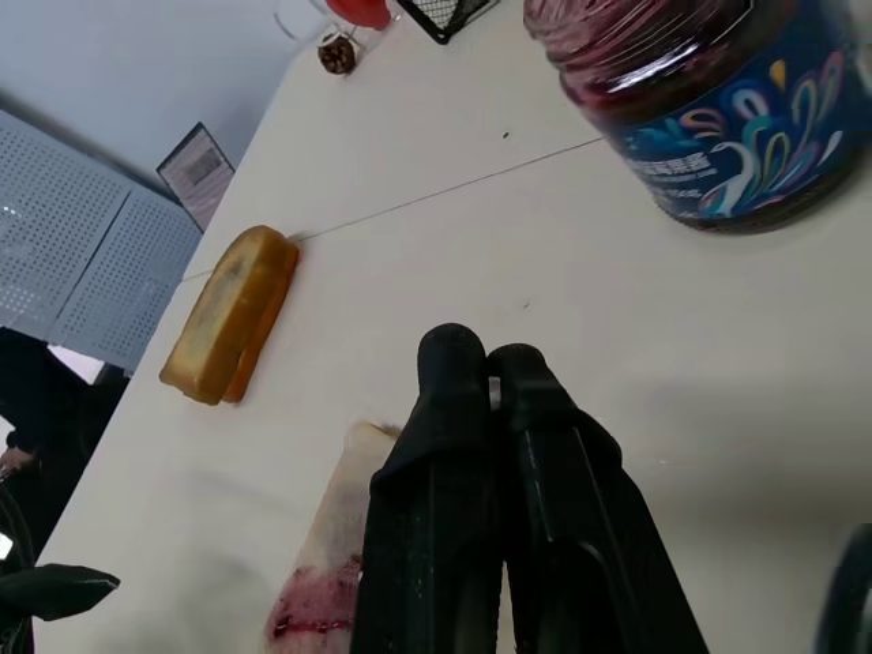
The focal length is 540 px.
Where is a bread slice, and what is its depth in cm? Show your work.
Location: (243, 293)
Edge pixels: (194, 399), (278, 234)
Size in the image = sqrt((278 - 194)^2 + (399 - 234)^2) = 185 px
Physical size: about 13.4 cm
Depth = focal length * physical size / size in the image = 540 * 13.4 / 185 = 39.1 cm
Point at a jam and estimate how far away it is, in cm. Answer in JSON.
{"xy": [730, 102], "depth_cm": 11.8}
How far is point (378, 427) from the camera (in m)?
0.23
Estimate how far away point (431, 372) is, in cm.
8.5
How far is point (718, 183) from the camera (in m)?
0.14
